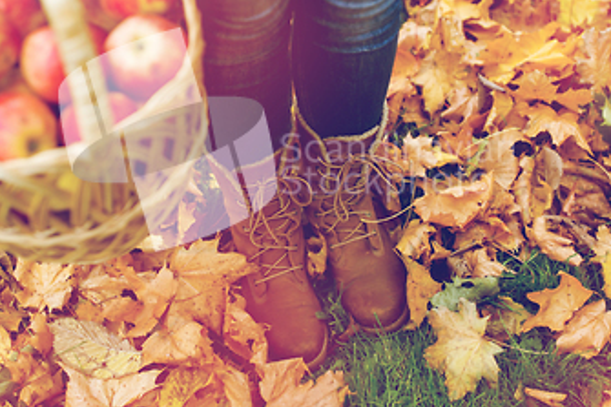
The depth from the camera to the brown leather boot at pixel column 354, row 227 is 29.4 in.
